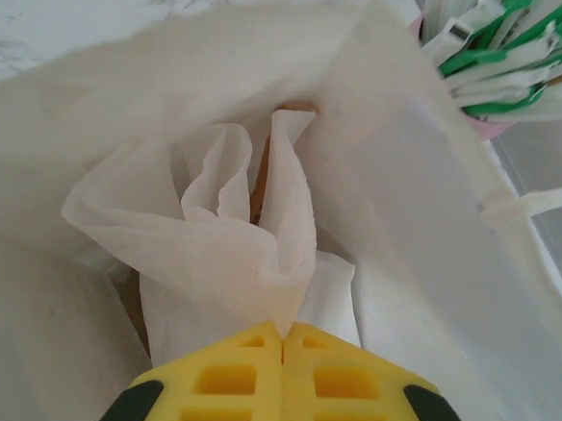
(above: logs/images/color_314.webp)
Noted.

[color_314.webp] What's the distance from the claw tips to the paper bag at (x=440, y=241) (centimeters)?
around 6.0 cm
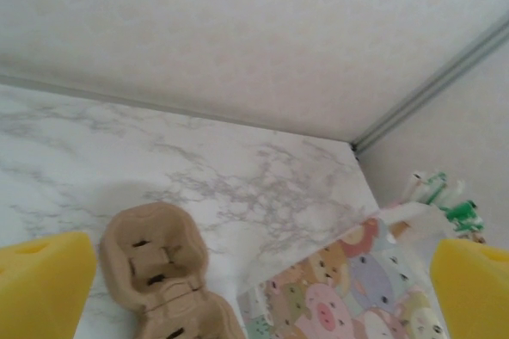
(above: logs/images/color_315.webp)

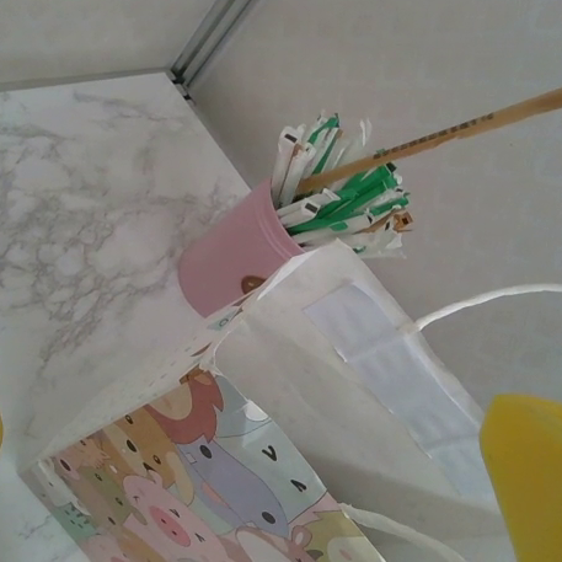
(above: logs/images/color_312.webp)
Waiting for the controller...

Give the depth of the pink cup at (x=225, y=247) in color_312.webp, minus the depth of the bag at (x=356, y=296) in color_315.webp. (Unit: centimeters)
16.0 cm
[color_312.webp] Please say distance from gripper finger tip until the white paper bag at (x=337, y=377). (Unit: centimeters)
around 20.8 cm
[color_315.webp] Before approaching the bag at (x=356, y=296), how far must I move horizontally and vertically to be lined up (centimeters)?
right by 8.6 cm / down by 19.9 cm
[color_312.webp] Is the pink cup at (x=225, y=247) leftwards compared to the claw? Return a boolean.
true
